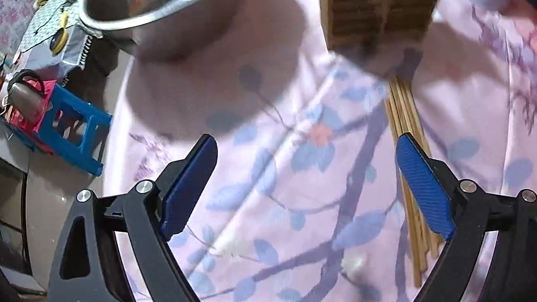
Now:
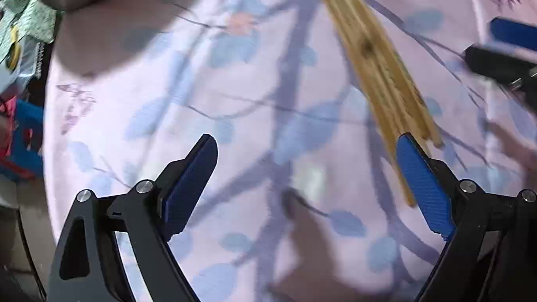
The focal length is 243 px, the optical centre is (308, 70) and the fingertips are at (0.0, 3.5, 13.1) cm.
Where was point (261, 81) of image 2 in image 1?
[331, 188]
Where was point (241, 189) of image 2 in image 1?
[303, 263]
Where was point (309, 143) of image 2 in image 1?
[359, 239]
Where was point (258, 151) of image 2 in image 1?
[321, 239]
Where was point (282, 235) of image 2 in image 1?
[325, 295]
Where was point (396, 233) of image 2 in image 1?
out of view
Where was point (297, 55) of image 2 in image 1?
[362, 171]
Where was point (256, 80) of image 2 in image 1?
[328, 187]
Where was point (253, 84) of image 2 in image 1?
[326, 190]
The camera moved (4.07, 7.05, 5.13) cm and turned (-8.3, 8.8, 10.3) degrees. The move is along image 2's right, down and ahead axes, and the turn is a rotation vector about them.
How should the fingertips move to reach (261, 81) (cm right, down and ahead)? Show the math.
Same point in image 1: (331, 188)
Lens distortion: too large to triangulate
Depth by eye ~ 17.8 cm
Right of the camera = (x - centre x) * depth / focal length = (261 - 308) * 17.8 / 243 = -3.4 cm
Down from the camera = (y - centre y) * depth / focal length = (81 - 70) * 17.8 / 243 = 0.8 cm
Offset = (right, down, depth) - fingertips = (-3.4, 0.8, 17.8) - (0.0, 3.5, 13.1) = (-3.4, -2.7, 4.7) cm
Between the fingers? no
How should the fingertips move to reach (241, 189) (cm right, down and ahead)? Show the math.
Same point in image 1: (303, 263)
Lens distortion: too large to triangulate
Depth by eye ~ 14.2 cm
Right of the camera ~ -4.4 cm
Down from the camera ~ 7.8 cm
Offset = (right, down, depth) - fingertips = (-4.4, 7.8, 14.2) - (0.0, 3.5, 13.1) = (-4.4, 4.3, 1.1) cm
Between the fingers? no
